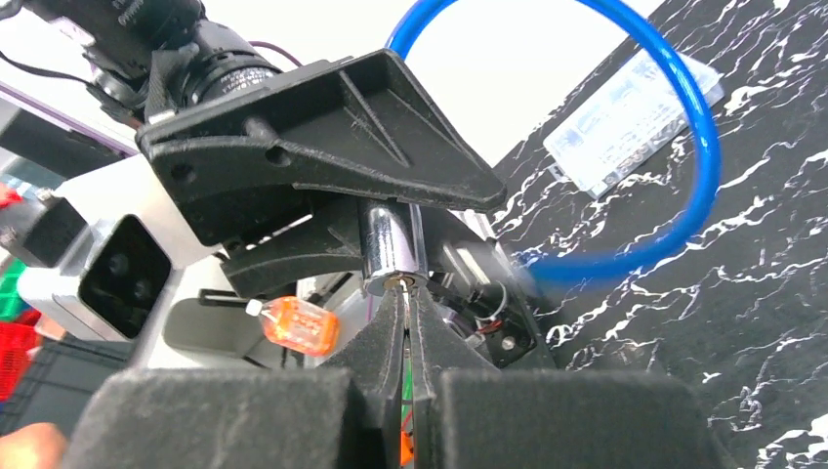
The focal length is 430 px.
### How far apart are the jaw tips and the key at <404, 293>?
The separation between the fingertips and the key at <404, 293> measures 0.6 inches.

